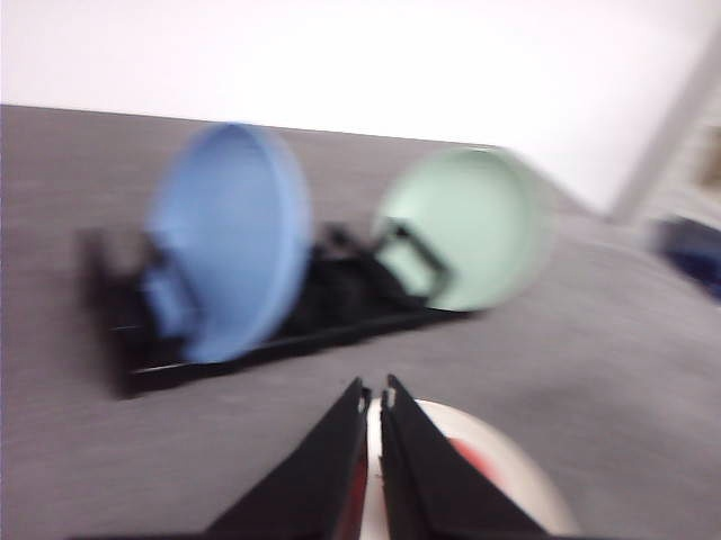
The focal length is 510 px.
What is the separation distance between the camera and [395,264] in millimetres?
624

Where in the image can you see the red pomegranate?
(475, 459)

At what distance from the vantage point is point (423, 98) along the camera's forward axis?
3.346 ft

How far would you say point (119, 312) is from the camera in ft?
1.205

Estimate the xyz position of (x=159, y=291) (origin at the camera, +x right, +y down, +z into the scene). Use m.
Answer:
(-0.191, 0.020, 0.455)

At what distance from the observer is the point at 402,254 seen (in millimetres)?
624

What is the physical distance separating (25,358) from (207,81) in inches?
20.32

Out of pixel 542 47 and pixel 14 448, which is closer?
pixel 14 448

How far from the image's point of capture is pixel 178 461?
372 millimetres

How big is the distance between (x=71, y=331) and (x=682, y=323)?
2.644 feet

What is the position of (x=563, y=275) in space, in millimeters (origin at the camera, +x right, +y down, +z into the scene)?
(291, 9, 789)

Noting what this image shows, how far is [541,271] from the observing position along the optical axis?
30.44 inches

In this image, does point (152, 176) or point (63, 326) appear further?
point (152, 176)

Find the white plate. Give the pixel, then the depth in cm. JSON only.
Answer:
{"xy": [501, 444], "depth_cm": 44.9}

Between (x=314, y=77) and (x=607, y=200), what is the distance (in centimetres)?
116.9

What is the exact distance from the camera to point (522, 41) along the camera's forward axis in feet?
3.476

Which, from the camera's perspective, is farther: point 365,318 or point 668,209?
point 668,209

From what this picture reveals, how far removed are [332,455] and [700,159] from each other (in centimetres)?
181.2

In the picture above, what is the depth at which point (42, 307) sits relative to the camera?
1.434ft
